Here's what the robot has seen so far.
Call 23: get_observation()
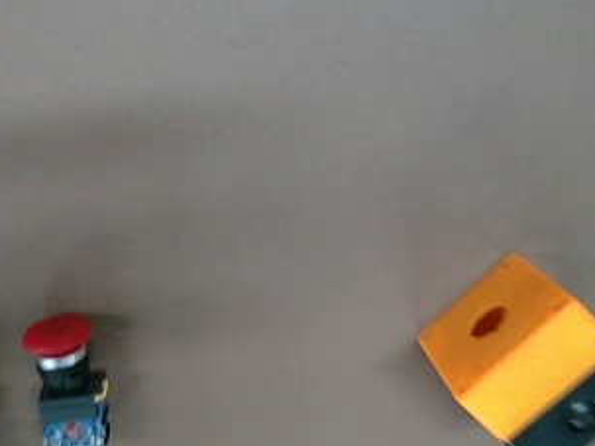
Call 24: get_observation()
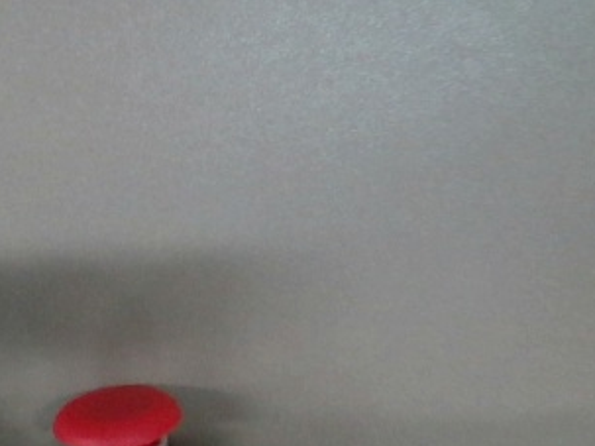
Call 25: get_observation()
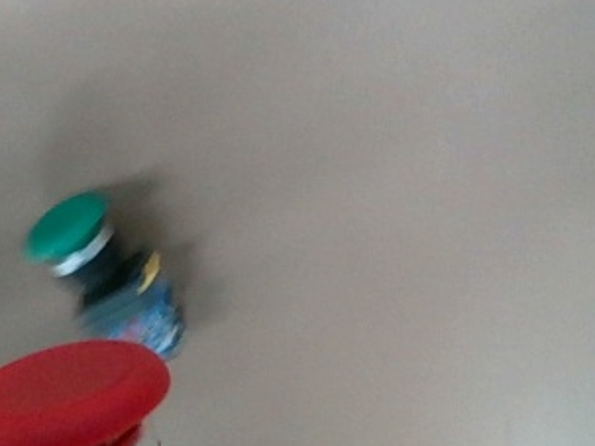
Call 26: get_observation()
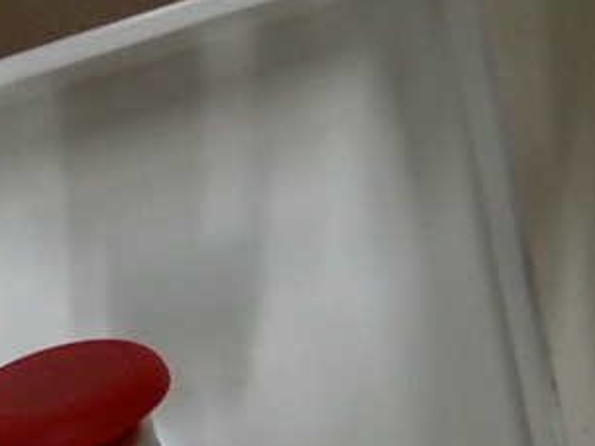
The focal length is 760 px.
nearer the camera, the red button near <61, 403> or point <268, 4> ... red button near <61, 403>
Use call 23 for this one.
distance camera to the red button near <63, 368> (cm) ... 39
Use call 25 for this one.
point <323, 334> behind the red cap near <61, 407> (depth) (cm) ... 26
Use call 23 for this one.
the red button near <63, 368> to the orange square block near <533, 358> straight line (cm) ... 24
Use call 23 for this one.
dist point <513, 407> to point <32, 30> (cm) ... 30
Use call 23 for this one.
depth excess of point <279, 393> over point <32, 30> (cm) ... 7
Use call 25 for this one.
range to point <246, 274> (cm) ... 36
